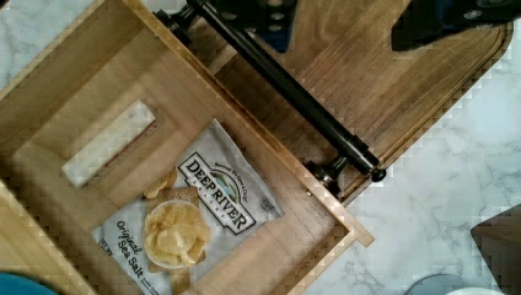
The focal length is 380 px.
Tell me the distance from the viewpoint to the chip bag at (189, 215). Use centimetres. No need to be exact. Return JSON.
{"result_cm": 40}

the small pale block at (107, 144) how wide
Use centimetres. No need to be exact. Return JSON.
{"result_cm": 3}

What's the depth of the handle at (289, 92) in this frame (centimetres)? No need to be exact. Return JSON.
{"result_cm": 38}

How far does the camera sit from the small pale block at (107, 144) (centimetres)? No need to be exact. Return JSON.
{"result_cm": 42}

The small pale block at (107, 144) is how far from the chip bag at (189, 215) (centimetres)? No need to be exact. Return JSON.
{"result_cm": 12}

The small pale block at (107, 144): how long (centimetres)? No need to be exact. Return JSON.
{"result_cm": 12}

